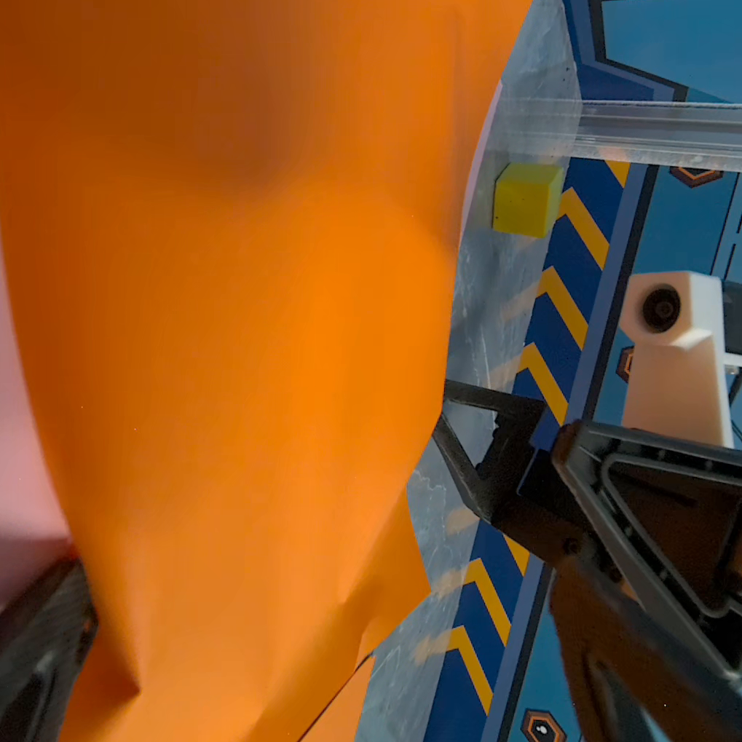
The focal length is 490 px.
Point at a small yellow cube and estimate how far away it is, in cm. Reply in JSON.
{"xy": [529, 184], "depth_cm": 27.0}
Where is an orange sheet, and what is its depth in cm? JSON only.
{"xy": [247, 48], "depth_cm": 8.9}
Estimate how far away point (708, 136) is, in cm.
45.7
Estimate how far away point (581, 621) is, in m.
0.091
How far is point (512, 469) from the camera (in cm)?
25.9
